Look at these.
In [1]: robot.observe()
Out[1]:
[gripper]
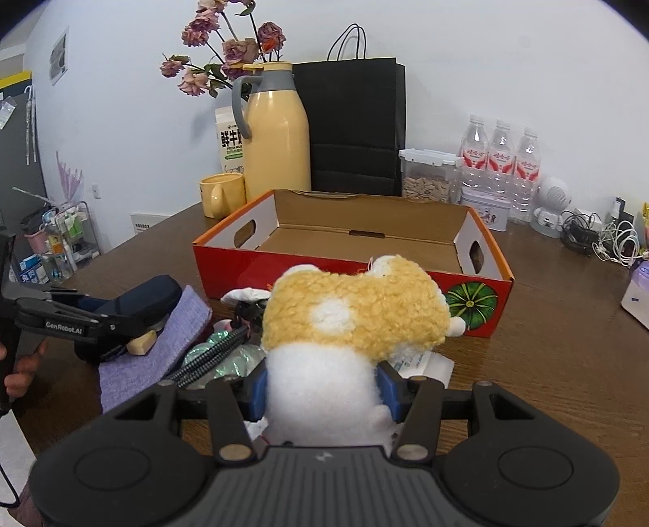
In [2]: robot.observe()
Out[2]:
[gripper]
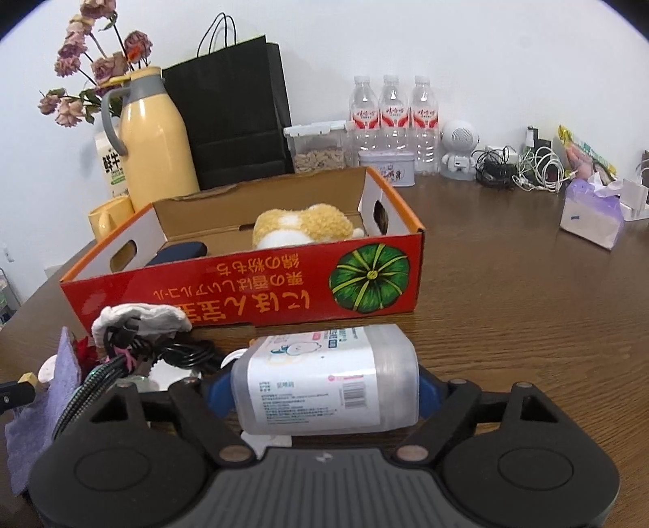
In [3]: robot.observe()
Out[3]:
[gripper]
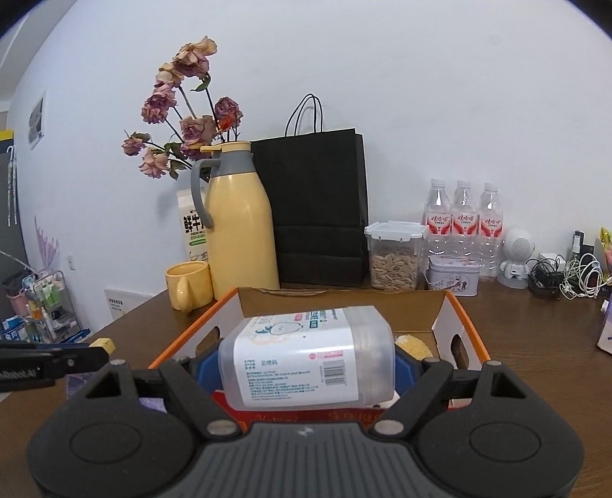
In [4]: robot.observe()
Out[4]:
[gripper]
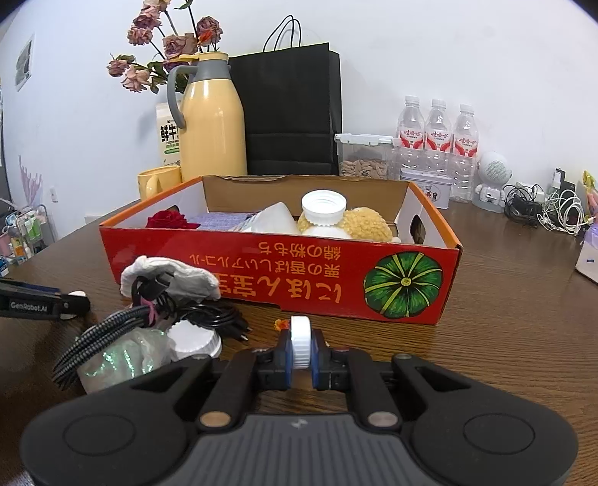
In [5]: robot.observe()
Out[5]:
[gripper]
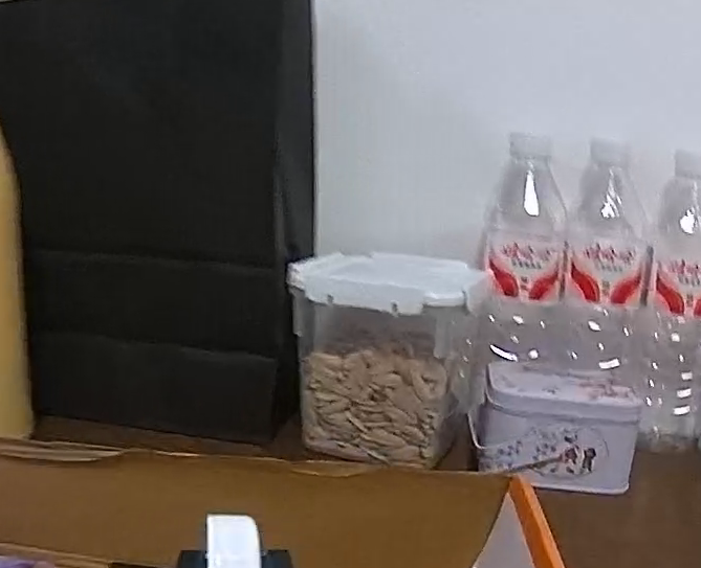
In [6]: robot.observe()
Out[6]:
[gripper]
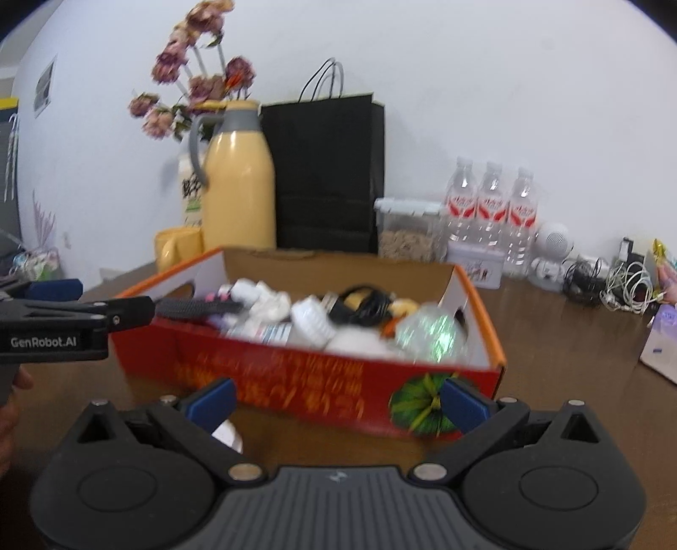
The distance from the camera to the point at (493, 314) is 0.416 m.
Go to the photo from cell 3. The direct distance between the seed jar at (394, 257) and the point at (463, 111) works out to 0.391 m.
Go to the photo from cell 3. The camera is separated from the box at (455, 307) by 0.335 m.
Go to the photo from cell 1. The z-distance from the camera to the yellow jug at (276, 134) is 0.510 m.
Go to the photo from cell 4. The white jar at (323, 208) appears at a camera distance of 0.259 m.
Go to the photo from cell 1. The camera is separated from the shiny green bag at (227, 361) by 0.200 m.
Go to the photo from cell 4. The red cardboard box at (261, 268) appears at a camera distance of 0.216 m.
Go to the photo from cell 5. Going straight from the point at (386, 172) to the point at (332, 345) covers 0.173 m.
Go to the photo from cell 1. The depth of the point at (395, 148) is 0.559 m.
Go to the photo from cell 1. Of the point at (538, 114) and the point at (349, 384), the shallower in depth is the point at (349, 384).
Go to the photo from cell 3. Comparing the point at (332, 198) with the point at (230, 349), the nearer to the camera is the point at (230, 349).
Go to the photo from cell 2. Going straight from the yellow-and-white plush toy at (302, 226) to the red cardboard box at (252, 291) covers 0.089 m.
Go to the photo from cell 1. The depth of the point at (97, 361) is 0.246 m.
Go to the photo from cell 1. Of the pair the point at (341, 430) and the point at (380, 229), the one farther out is the point at (380, 229).
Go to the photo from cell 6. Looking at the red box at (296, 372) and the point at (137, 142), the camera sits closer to the red box at (296, 372).
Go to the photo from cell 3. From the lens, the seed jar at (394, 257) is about 0.542 m away.
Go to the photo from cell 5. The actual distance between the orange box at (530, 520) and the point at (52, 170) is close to 0.428 m.
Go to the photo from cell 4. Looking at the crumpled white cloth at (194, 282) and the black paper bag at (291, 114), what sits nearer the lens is the crumpled white cloth.
